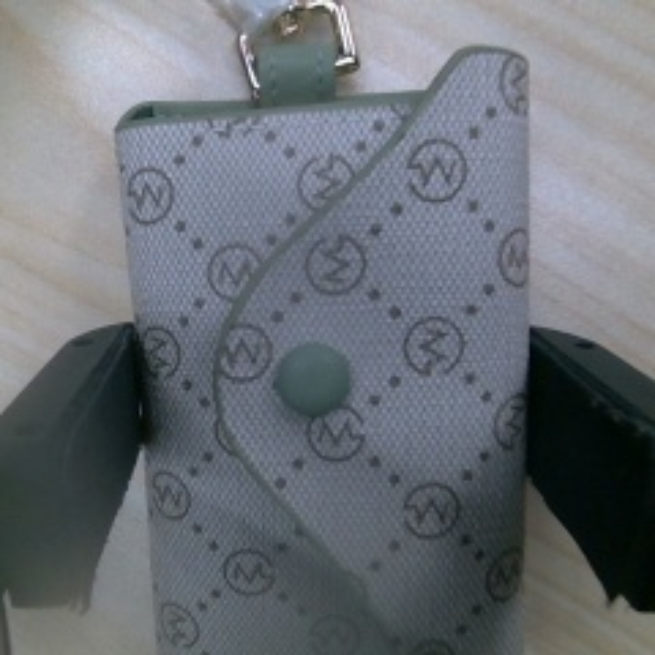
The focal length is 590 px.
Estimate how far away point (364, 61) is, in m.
0.10
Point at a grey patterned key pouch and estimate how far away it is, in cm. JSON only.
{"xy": [326, 214], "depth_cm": 8.2}
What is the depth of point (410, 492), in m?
0.08
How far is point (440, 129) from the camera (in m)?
0.08
